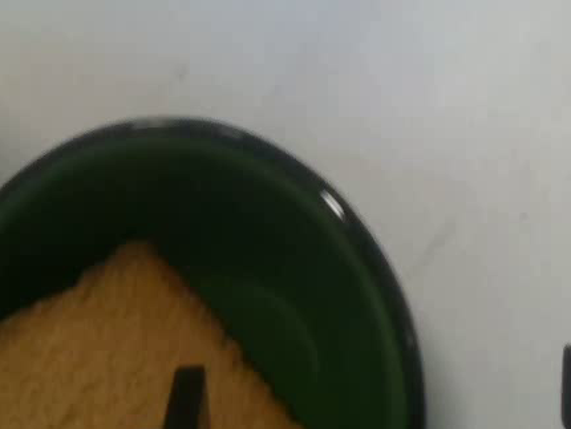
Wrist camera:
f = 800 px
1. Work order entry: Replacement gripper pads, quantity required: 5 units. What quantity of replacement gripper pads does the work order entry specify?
5 units
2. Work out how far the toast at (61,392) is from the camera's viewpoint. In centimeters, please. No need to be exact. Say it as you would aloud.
Twenty-three centimetres.
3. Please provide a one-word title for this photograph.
Tableware
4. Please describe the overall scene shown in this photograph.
A dark green, glossy, round bowl rests on a pale surface and is only partly in view. Inside it lies a golden-brown item with a rough texture and a visible corner, resembling a slice of bread or toast. Dark shapes, probably the tips of a gripper, appear at the lower edge and the right edge, and the image is somewhat blurry.
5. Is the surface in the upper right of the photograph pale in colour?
Yes, it is pale.
